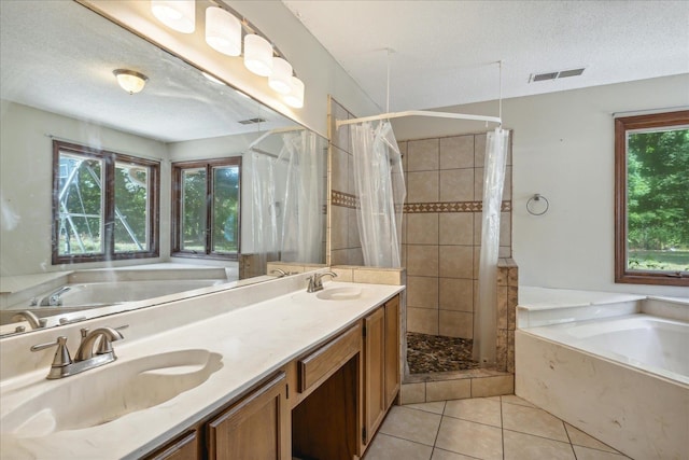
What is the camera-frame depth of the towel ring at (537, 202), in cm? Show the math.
Edges: (525, 204), (549, 204)
Physical size across the line of sight ≈ 22.7 cm
Size in the image = 549 − 525 = 24 px
Focal length ≈ 320 px
Depth = focal length × physical size / size in the image = 320 × 22.7 / 24 = 302.7 cm
